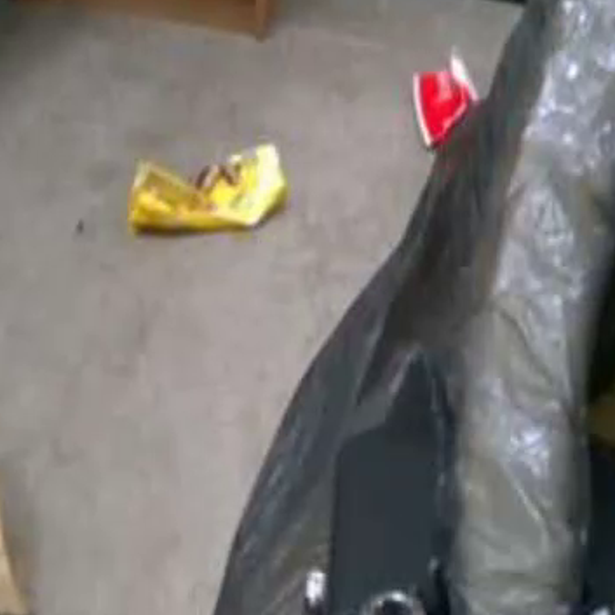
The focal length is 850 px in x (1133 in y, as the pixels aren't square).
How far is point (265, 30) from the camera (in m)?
1.306
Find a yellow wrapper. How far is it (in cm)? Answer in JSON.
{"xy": [237, 195], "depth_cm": 99.2}
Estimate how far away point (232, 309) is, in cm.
88.8
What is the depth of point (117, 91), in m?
1.149
